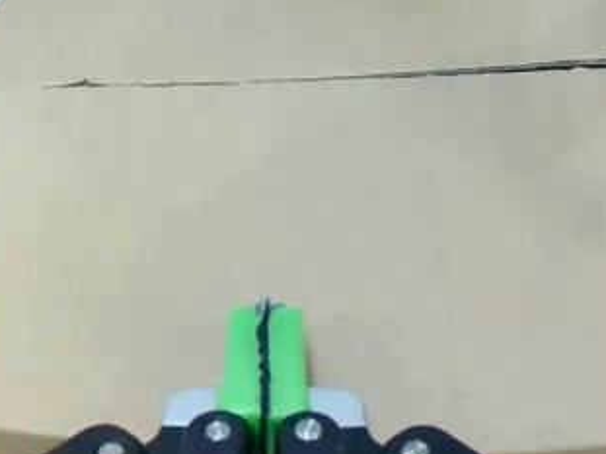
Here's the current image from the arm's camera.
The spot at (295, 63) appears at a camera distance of 0.241 metres.
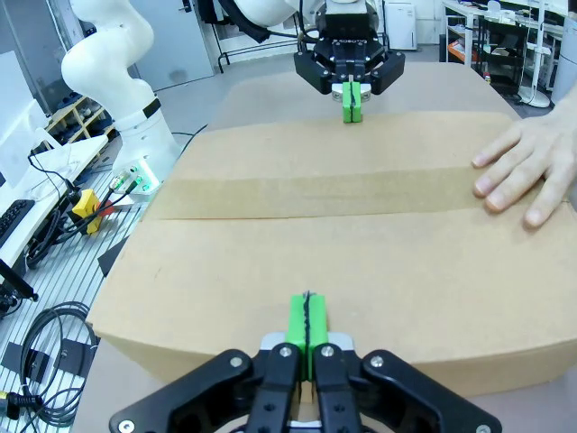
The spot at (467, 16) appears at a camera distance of 1.931 metres.
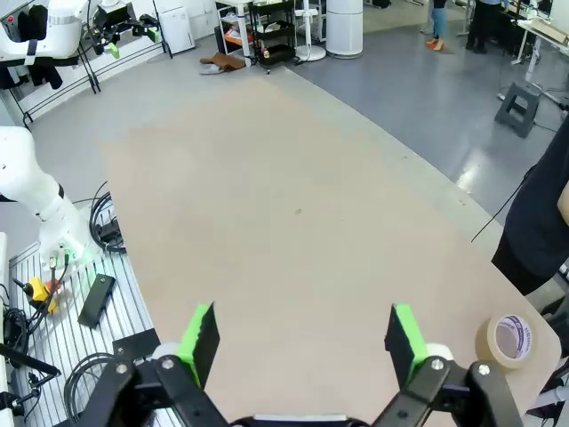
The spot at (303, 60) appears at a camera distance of 2.884 metres.
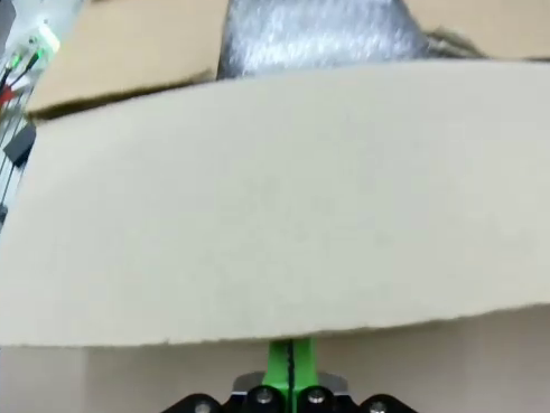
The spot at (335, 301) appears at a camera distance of 0.119 metres.
